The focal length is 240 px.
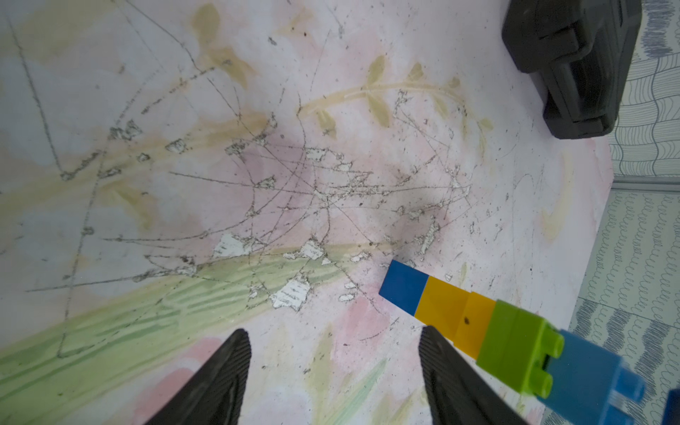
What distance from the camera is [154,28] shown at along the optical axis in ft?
0.363

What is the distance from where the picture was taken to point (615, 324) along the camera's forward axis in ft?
1.975

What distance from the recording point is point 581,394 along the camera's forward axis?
96 mm

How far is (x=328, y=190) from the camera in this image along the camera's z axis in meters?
0.171

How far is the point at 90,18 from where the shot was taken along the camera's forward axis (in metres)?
0.099

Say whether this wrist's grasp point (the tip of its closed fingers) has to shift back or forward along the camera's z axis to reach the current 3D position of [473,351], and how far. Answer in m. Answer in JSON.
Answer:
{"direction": "forward", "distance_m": 0.032}

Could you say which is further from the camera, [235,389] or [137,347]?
[137,347]

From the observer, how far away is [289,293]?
16.4cm

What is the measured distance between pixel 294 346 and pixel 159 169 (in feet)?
0.446

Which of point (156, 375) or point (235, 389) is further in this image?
point (156, 375)

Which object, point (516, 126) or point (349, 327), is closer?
point (349, 327)

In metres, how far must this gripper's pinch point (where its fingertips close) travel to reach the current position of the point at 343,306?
0.099

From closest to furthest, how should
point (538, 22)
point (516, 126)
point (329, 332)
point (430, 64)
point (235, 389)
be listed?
point (235, 389) < point (329, 332) < point (430, 64) < point (538, 22) < point (516, 126)

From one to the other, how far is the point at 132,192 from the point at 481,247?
13.47 inches

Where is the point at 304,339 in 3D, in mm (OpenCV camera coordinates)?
(-22, 91, 175)

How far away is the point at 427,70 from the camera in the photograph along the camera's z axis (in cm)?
21.0

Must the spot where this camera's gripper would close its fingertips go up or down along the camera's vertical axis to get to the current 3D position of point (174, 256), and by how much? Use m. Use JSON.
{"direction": "up", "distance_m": 0.026}

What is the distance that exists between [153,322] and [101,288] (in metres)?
0.028

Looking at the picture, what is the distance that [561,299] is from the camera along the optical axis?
0.522 metres

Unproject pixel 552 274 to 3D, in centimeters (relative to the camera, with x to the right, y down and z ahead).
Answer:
(42.5, 12.4, 46.5)

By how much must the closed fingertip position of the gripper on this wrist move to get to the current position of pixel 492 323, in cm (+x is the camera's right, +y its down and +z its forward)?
(7.7, 0.3, 2.1)

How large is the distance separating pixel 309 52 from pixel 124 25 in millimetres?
91

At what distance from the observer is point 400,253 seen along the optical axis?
0.220 meters

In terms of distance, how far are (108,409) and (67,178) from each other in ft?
0.350

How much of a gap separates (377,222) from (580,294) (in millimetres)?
829

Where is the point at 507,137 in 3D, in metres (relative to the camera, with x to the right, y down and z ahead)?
(0.220, -0.083, 0.304)

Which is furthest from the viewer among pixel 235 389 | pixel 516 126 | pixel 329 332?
pixel 516 126
